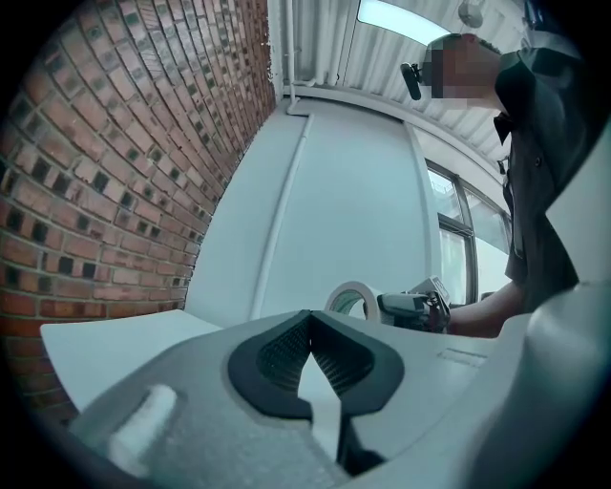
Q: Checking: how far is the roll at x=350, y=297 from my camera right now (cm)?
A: Approximately 24.3 centimeters.
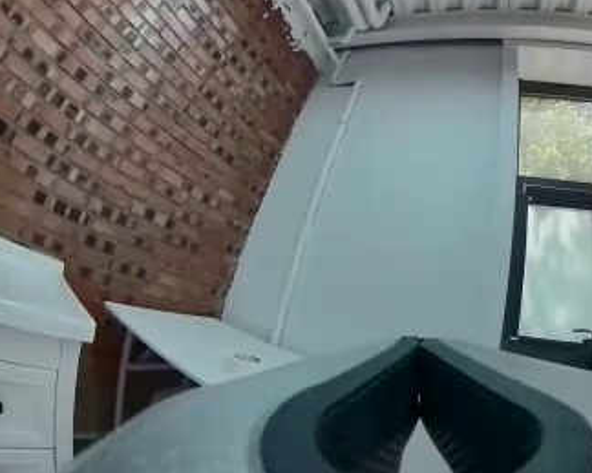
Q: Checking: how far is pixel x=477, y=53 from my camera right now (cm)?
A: Approximately 118.3 centimeters.
